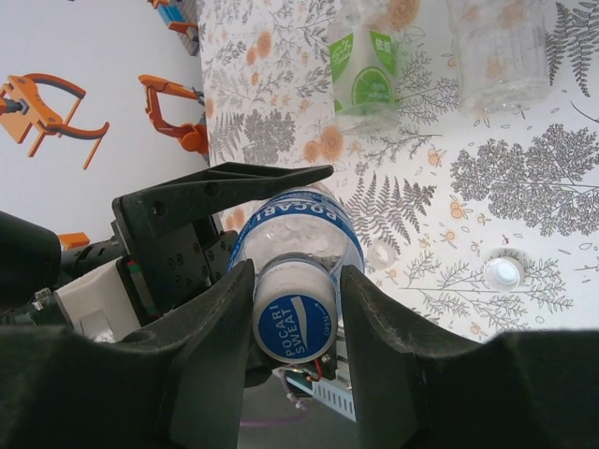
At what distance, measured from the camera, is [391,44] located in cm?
39.0

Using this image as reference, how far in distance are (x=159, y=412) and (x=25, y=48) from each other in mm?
796

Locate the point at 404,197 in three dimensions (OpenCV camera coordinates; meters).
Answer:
(0.115, -0.028, 0.411)

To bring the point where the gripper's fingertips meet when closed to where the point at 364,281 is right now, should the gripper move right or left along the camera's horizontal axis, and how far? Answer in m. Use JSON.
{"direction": "right", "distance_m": 0.022}

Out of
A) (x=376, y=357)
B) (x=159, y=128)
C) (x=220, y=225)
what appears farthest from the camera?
(x=159, y=128)

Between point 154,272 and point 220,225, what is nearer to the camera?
point 154,272

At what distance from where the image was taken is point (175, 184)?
181mm

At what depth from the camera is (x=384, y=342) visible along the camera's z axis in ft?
0.229

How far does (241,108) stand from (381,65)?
337mm

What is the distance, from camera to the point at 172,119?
0.792m

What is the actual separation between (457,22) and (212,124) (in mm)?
518

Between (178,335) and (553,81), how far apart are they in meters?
0.340

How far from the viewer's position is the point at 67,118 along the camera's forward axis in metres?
0.666

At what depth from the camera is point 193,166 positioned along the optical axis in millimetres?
824

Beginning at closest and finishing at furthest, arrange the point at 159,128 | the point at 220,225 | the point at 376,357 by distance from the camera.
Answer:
the point at 376,357 < the point at 220,225 < the point at 159,128

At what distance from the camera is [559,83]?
0.288 meters

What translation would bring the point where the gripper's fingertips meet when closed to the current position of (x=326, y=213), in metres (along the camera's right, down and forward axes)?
(0.013, -0.023, 0.013)

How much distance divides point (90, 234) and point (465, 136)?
66.1 cm

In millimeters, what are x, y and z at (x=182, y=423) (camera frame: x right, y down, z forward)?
(-21, 35, 64)

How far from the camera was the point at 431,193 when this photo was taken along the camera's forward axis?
38.5cm

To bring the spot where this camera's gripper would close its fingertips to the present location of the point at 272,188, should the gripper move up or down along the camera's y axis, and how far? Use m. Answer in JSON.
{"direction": "up", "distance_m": 0.039}

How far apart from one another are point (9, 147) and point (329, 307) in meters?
0.718

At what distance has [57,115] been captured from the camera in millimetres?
655

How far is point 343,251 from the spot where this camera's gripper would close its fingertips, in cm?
2.2

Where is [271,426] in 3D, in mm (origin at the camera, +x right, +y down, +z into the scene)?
(-56, 389, 700)

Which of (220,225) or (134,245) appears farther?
(220,225)

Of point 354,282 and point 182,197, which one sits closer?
point 354,282
